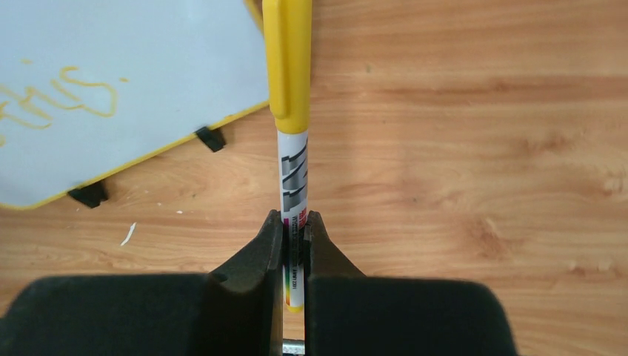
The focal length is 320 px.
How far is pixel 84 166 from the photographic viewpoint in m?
0.320

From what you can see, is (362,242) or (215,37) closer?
(215,37)

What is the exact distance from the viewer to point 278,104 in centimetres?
9.1

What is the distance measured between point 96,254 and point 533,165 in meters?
0.481

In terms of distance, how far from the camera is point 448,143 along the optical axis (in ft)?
1.001

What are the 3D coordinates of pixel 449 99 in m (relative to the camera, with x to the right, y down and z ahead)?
(0.133, -0.073, 0.303)

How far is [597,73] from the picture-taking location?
281mm

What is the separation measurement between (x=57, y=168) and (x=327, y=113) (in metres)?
0.277

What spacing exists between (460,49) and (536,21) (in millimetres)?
69

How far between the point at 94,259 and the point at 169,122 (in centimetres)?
21.1

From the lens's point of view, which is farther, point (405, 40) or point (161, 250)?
point (161, 250)

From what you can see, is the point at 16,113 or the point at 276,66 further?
the point at 16,113

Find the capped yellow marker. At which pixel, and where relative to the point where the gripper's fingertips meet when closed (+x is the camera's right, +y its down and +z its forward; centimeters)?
(289,67), offset (0.0, -4.9, -6.4)

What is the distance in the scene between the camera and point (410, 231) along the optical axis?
1.034 ft

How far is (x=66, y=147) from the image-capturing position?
29.8 cm

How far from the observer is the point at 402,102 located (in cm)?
31.0

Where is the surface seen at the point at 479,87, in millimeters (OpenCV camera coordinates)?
(159, -83, 298)

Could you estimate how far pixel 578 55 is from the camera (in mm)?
283
